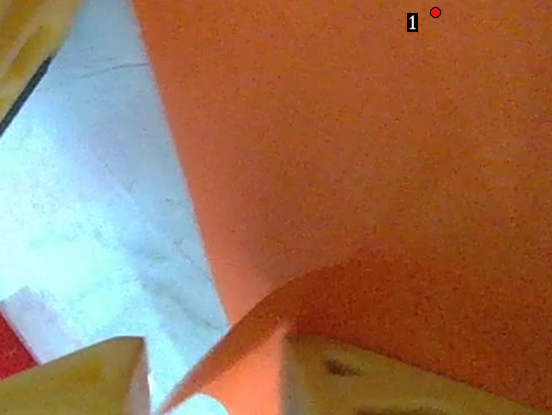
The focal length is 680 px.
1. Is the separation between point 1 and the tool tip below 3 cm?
no
